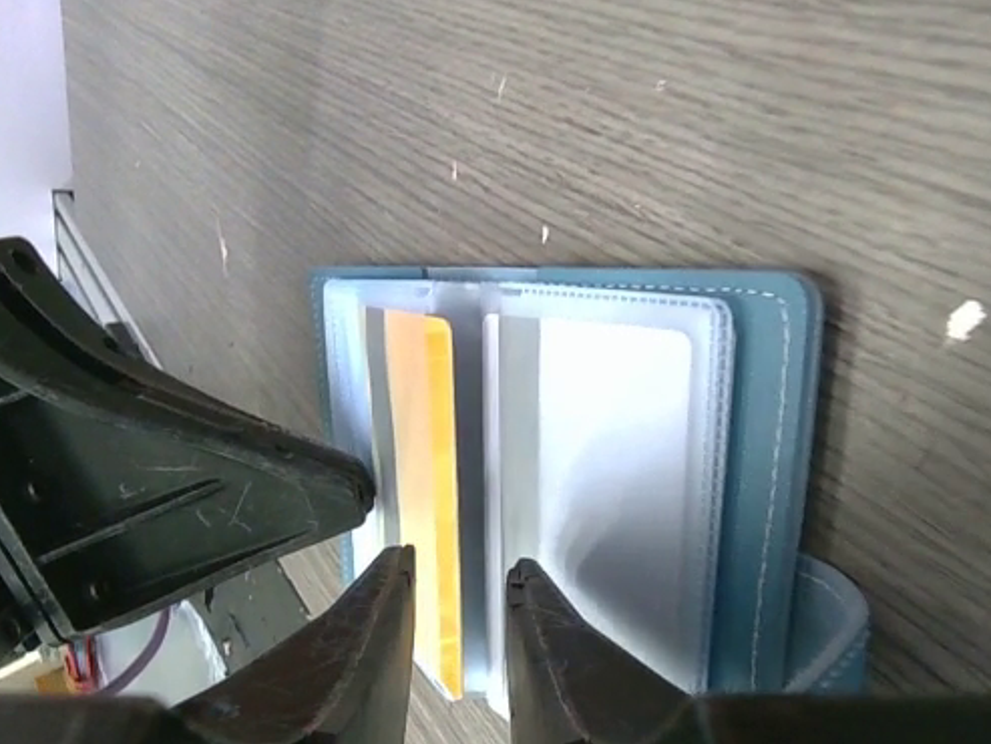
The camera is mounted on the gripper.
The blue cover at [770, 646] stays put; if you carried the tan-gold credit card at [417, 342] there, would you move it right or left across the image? right
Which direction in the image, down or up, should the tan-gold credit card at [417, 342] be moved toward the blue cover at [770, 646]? down
